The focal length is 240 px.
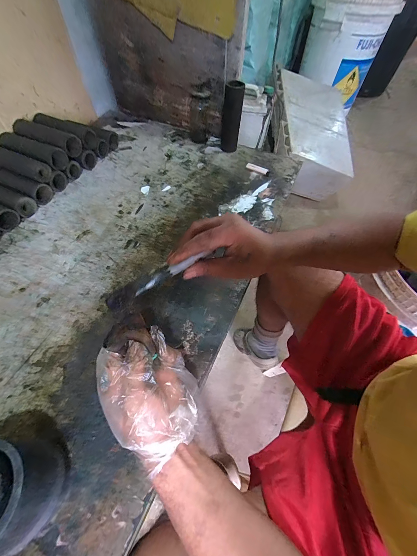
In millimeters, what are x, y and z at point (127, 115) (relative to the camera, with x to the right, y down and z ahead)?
(-297, -591, 868)

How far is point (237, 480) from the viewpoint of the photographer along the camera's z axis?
23.63 inches

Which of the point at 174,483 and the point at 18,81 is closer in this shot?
the point at 174,483

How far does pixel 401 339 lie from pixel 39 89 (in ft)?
3.517

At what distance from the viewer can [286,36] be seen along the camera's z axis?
116.2 cm

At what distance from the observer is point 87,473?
0.324 metres

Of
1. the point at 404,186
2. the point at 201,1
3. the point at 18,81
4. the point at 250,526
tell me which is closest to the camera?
the point at 250,526

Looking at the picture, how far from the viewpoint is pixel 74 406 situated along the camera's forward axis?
37.2 centimetres

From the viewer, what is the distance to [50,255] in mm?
541

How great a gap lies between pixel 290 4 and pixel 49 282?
150.0 cm

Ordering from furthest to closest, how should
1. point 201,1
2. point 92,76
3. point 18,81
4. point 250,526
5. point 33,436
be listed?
point 92,76 > point 18,81 > point 201,1 > point 33,436 > point 250,526

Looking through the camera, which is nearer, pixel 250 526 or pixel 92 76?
pixel 250 526

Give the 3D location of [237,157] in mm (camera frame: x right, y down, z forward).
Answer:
(93, -388, 764)

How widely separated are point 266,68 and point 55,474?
1504 mm

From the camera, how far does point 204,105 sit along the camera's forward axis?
0.711 meters

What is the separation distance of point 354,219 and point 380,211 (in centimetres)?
11.6

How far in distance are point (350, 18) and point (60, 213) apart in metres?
1.473

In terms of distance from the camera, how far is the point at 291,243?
12.23 inches

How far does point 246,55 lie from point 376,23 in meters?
0.702

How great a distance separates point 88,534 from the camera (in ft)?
0.952

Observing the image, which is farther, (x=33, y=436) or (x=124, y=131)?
(x=124, y=131)

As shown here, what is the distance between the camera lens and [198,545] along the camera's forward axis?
22.7 centimetres

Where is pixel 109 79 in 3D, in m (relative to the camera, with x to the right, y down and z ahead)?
(-0.334, -0.670, 0.803)
